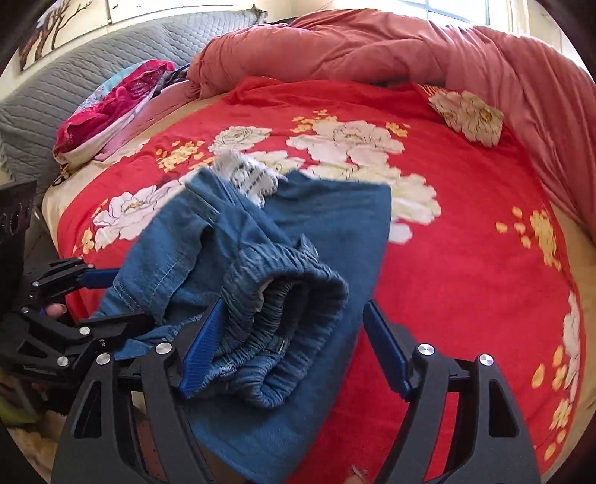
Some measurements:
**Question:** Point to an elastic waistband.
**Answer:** 283,309

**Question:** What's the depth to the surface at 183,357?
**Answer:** Looks like 6.6 centimetres.

